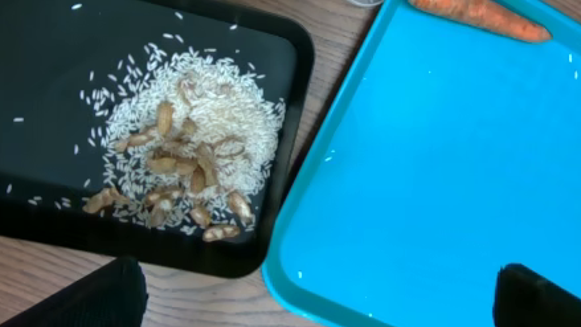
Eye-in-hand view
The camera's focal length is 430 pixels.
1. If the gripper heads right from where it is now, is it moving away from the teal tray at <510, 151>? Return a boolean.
false
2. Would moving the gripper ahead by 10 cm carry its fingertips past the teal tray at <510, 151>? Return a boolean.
false
